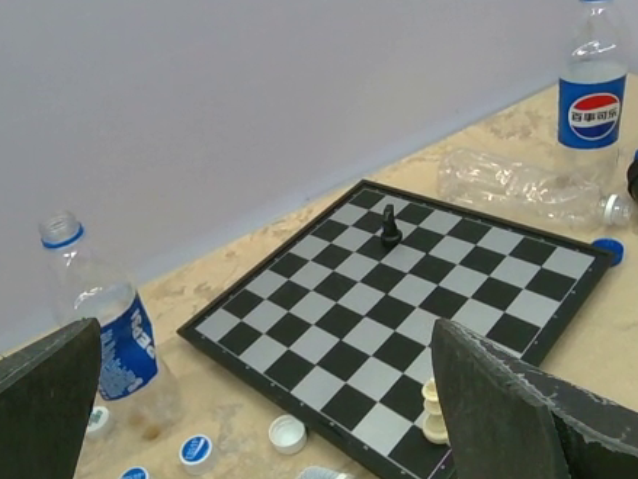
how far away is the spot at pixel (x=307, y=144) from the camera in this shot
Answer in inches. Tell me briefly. 29.9 inches, roughly.
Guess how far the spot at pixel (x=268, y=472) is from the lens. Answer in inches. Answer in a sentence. I'd estimate 18.2 inches.
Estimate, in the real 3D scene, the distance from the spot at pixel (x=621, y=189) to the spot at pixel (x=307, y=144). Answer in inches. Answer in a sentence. It's about 15.0 inches.
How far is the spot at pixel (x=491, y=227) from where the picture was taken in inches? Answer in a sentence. Its depth is about 24.3 inches.
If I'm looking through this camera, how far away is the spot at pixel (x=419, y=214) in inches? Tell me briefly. 26.0 inches or so.
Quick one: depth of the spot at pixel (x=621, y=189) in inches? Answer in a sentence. It's roughly 25.8 inches from the lens.
